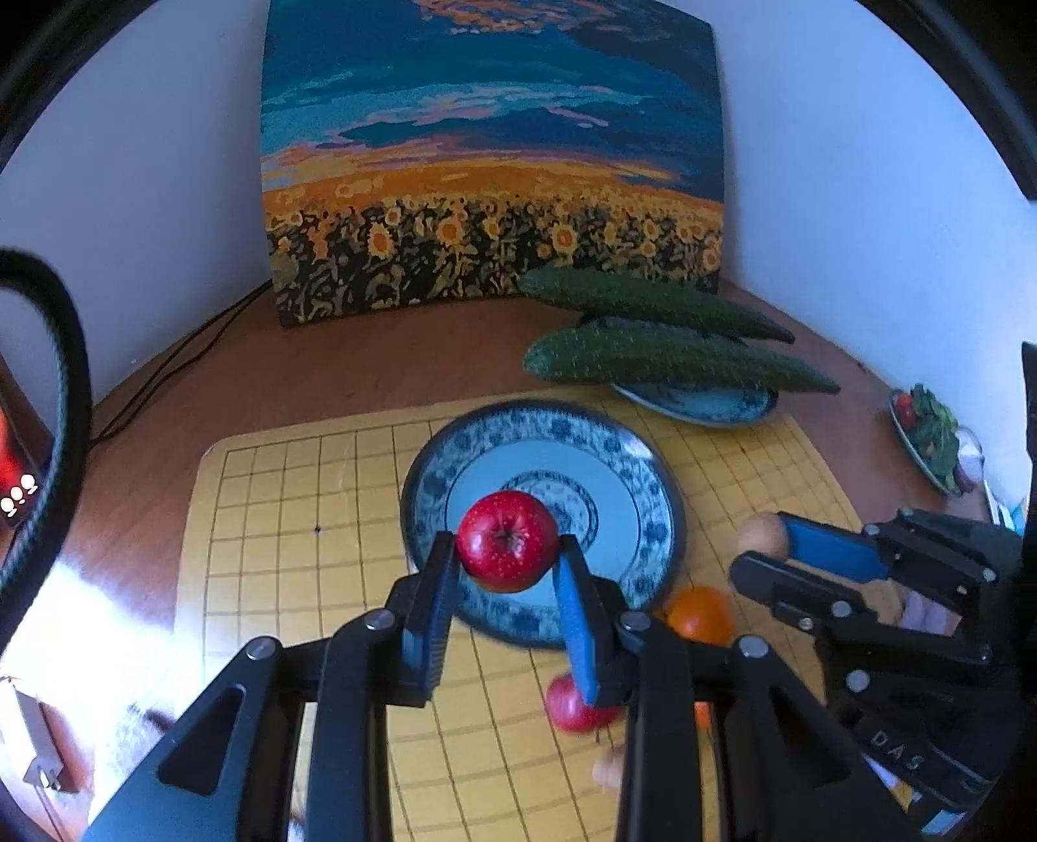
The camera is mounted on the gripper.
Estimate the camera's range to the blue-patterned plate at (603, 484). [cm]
22.0 centimetres.
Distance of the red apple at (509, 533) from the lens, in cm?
10.4 centimetres.
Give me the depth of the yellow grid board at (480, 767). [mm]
125 millimetres.
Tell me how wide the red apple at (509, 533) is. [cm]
2.8 centimetres.
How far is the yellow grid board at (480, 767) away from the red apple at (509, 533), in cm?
11.4 centimetres.
